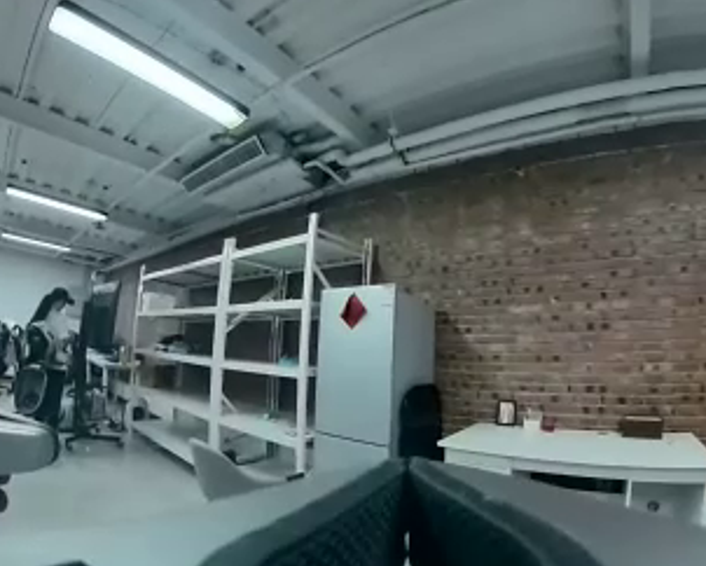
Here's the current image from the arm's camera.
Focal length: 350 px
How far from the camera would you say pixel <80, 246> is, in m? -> 5.56 m.
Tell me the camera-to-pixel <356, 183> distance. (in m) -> 2.91 m.
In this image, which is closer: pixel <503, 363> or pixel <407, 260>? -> Pixel <503, 363>.
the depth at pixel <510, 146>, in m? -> 2.03 m.
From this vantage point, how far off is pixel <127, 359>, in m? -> 4.38 m.
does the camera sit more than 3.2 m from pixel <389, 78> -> Nope.
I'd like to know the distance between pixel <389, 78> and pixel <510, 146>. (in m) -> 0.89 m.
